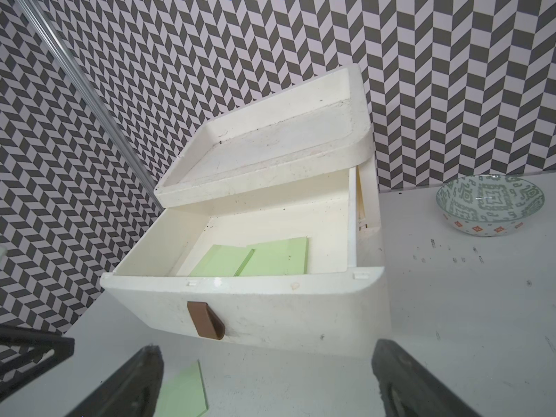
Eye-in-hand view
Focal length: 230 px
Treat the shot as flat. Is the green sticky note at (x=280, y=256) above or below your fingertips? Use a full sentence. In the shot, the green sticky note at (x=280, y=256) is above the fingertips.
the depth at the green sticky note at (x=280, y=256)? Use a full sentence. From the lens, the green sticky note at (x=280, y=256) is about 0.254 meters away.
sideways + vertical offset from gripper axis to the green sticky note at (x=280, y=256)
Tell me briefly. The gripper should go 0.030 meters right and 0.063 meters down.
